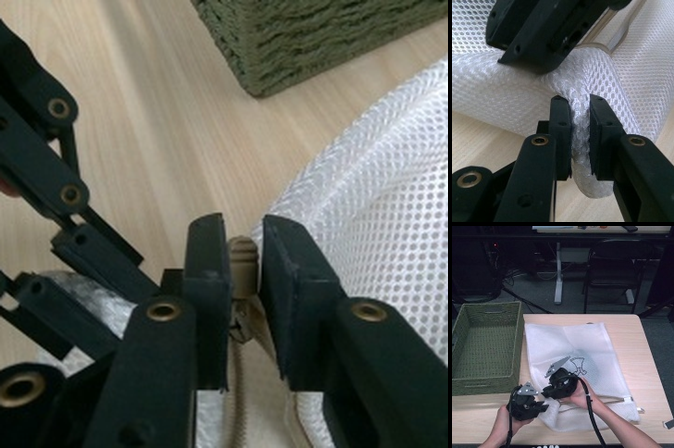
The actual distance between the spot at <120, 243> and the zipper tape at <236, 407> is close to 9.1 cm.
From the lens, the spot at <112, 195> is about 21.4 cm away.
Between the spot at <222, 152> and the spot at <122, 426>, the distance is 18.0 cm.
